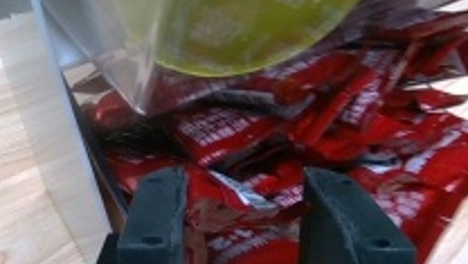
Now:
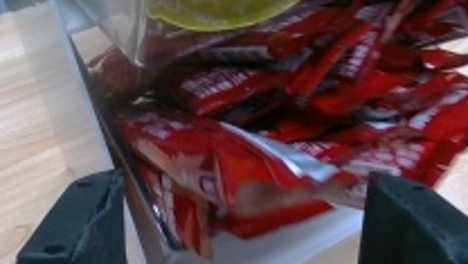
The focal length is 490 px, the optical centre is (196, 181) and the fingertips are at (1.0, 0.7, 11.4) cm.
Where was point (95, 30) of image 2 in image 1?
[89, 66]
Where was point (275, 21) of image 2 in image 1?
[281, 67]
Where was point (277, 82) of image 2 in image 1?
[281, 130]
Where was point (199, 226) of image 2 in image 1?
out of view
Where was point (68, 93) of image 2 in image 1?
[49, 110]
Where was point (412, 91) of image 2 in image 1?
[410, 134]
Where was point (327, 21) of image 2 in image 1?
[334, 69]
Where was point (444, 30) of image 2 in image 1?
[437, 71]
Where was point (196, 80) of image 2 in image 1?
[195, 123]
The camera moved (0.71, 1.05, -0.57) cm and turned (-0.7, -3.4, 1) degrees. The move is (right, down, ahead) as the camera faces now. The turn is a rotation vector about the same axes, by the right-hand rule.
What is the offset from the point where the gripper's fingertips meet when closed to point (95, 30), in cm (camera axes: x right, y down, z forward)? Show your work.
Same point in image 1: (89, 66)
Lens distortion: small
Without the rotation = (89, 66) rotated by (0.7, 3.4, -1) degrees = (117, 63)
Shift in y = 63 - 30 = 33 px
Pixels from centre = 63 - 181 = -118 px
Depth = (focal length * move down - pixels from centre * move ahead) / shift = (490 * 1.05 - (-118) * (-0.57)) / 33 = (514.5 - 67.26) / 33 = 447.24 / 33 = 13.6 cm
Right of the camera = (x - centre x) * depth / focal length = (95 - 196) * 13.6 / 490 = -2.8 cm
Down from the camera = (y - centre y) * depth / focal length = (30 - 181) * 13.6 / 490 = -4.2 cm
From the fingertips = (right, down, depth) - fingertips = (-2.8, -4.2, 13.6) - (1.0, 0.7, 11.4) = (-3.8, -4.9, 2.2) cm
Between the fingers? no
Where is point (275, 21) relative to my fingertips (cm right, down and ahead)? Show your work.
Same point in image 1: (281, 67)
Lens distortion: small
Without the rotation = (281, 67) rotated by (0.7, 3.4, -1) degrees = (310, 58)
Shift in y = 58 - 21 = 37 px
Pixels from centre = 58 - 181 = -123 px
Depth = (focal length * move down - pixels from centre * move ahead) / shift = (490 * 1.05 - (-123) * (-0.57)) / 37 = (514.5 - 70.11) / 37 = 444.39 / 37 = 12.0 cm
Right of the camera = (x - centre x) * depth / focal length = (275 - 196) * 12.0 / 490 = 1.9 cm
Down from the camera = (y - centre y) * depth / focal length = (21 - 181) * 12.0 / 490 = -3.9 cm
From the fingertips = (right, down, depth) - fingertips = (1.9, -3.9, 12.0) - (1.0, 0.7, 11.4) = (0.9, -4.6, 0.6) cm
Between the fingers? no
